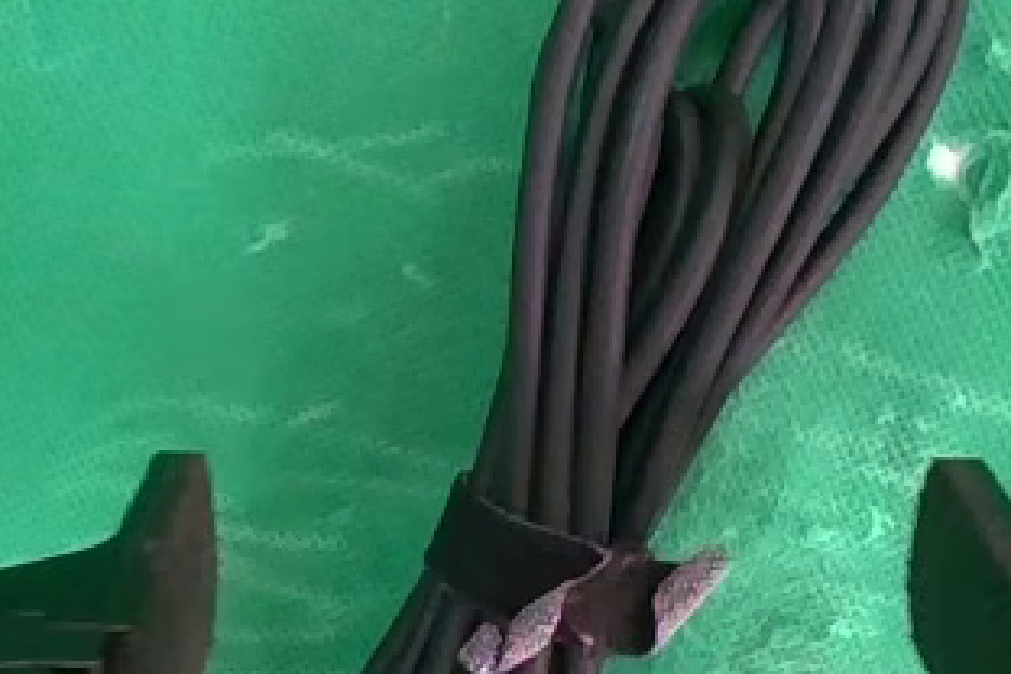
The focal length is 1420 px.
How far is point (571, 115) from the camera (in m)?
0.157
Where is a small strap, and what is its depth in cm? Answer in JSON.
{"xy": [575, 588], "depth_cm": 16.0}
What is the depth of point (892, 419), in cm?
17.6
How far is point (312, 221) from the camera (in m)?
0.172
